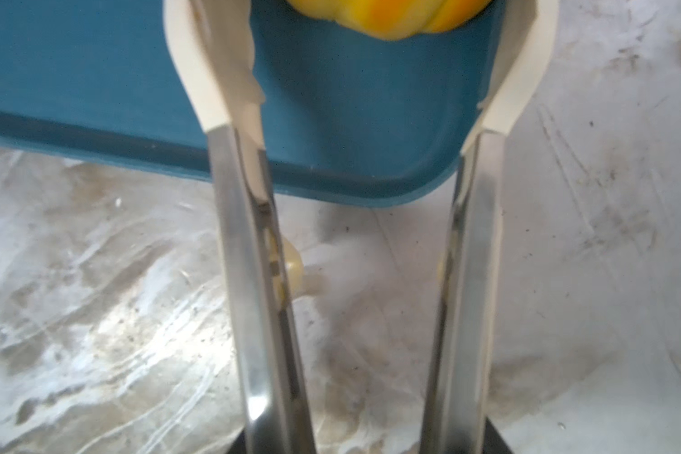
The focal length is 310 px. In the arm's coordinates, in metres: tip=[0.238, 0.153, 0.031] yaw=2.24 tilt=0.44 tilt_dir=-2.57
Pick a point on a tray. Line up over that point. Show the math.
Tray: pixel (59, 80)
Where the gripper would land: (362, 355)
Offset right in the picture ≈ -0.096 m
Offset up in the picture ≈ 0.090 m
Picture right, in the arm's axes = (cos(yaw), sin(yaw)) = (cos(2.24), sin(2.24)) = (-0.620, 0.784)
Picture up, in the arm's axes = (-sin(yaw), cos(yaw)) = (-0.784, -0.620)
Move = offset right × picture right + offset up × picture up = -0.096 × (-0.620, 0.784) + 0.090 × (-0.784, -0.620) = (-0.011, -0.131) m
New position = tip + move = (0.238, 0.153) + (-0.011, -0.131) = (0.227, 0.022) m
Length of the move = √((-0.011)² + (-0.131)²) = 0.131 m
Already lined up (within 0.02 m)? 0.131 ≥ 0.02, so no
